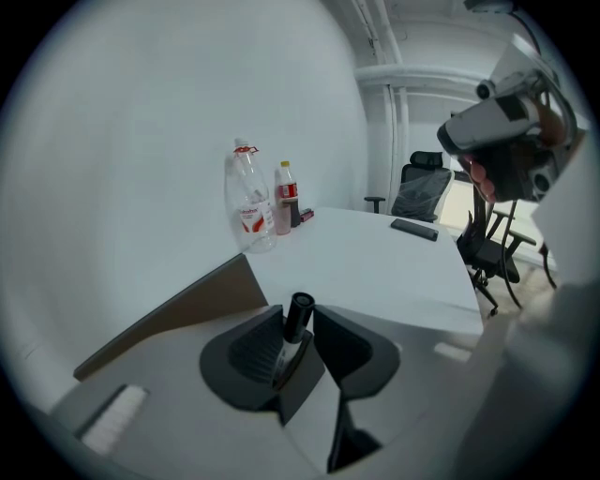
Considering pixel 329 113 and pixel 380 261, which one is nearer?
pixel 380 261

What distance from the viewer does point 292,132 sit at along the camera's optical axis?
17.67 inches

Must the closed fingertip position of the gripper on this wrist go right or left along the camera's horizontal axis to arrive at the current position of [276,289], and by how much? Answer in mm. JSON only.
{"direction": "left", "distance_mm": 51}

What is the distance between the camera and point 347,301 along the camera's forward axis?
0.721 ft

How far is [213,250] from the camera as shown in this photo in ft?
1.04

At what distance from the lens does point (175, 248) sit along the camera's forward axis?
243mm

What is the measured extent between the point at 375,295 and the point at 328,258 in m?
0.14

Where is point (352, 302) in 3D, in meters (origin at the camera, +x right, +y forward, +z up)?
(0.091, 0.216, -0.107)

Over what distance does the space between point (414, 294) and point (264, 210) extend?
0.37m

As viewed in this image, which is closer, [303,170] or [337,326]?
[337,326]

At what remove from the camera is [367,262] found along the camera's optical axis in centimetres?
30.1

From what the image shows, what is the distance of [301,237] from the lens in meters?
0.44

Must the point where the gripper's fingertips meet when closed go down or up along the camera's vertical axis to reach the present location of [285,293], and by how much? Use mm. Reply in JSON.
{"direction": "down", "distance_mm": 49}

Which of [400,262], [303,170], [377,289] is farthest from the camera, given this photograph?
[303,170]

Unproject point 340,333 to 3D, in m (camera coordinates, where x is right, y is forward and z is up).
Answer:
(0.023, 0.067, -0.052)

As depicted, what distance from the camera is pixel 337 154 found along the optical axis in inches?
31.08

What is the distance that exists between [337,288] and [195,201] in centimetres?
34.1

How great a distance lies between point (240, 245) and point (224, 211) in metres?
0.11

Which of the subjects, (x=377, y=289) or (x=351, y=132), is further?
(x=351, y=132)

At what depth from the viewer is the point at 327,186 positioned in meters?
0.75

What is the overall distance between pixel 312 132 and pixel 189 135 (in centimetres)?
51.0

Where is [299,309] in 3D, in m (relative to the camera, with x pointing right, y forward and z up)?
(0.001, 0.090, -0.049)

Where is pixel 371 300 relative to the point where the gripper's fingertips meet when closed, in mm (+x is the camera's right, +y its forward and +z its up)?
(116, 102, -52)

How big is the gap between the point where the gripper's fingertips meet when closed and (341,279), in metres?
0.18

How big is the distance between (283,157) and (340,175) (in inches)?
22.06

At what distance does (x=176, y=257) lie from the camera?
246mm

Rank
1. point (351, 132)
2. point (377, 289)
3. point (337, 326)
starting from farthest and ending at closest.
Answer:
1. point (351, 132)
2. point (377, 289)
3. point (337, 326)
